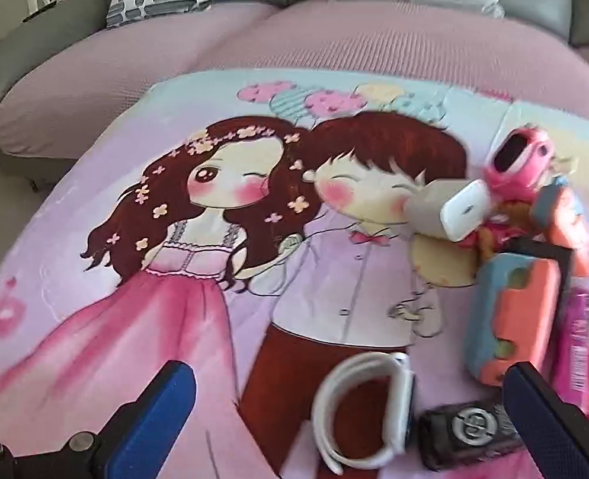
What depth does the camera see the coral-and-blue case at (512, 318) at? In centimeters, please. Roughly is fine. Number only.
15
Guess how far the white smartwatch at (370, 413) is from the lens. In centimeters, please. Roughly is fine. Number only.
17
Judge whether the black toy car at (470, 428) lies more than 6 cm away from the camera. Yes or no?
yes
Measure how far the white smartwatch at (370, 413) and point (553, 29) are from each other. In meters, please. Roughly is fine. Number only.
1.03
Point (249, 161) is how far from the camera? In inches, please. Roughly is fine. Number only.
12
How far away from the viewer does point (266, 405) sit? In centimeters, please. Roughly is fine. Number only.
18
